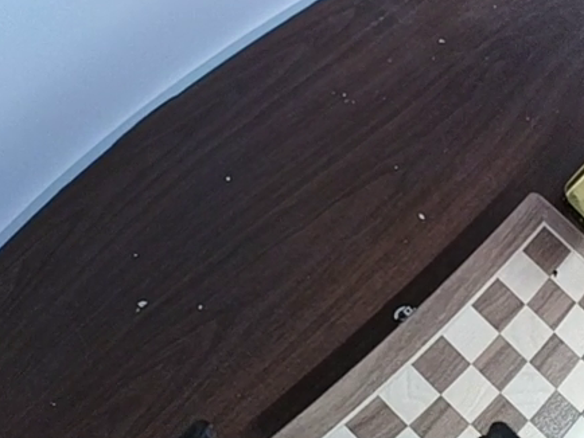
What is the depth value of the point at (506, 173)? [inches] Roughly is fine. 15
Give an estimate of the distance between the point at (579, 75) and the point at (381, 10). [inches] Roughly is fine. 10
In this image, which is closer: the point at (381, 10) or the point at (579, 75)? point at (579, 75)
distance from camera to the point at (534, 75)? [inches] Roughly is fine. 17
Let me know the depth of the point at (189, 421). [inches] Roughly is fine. 13
